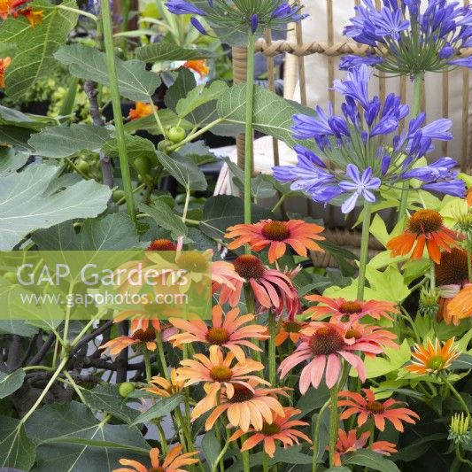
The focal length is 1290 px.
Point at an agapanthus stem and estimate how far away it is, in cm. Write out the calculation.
Position in the image: (249, 133)
Edges: (247, 251), (251, 34)
Apparent size = √((251 - 247)² + (251 - 34)²) = 217 px
Real size ≈ 20.7 cm
Distance from the camera = focal length × real size / apparent size = 1290 × 20.7 / 217 = 123.1 cm
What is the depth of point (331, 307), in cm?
112.3
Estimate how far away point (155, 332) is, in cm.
116.0
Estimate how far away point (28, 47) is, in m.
1.528
